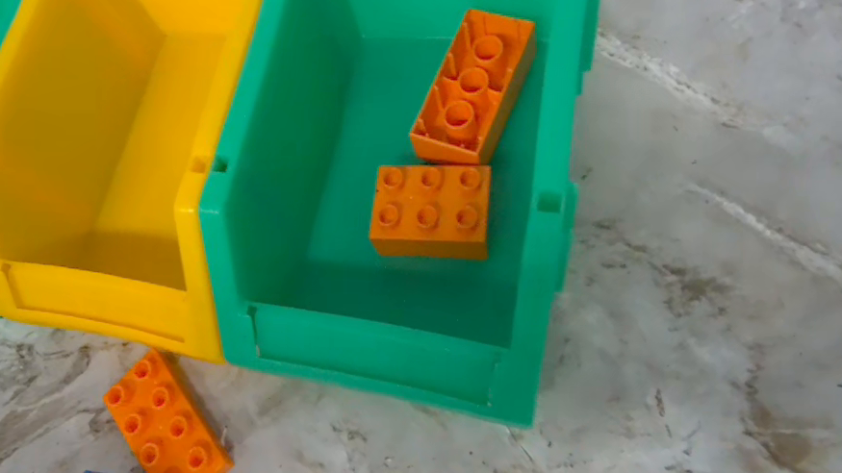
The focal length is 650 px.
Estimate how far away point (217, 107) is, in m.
0.242
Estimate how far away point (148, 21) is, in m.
0.357
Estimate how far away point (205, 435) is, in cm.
27.6
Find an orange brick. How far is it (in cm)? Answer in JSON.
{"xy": [485, 67], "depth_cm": 27.9}
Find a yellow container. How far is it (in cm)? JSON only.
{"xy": [81, 156], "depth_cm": 32.4}
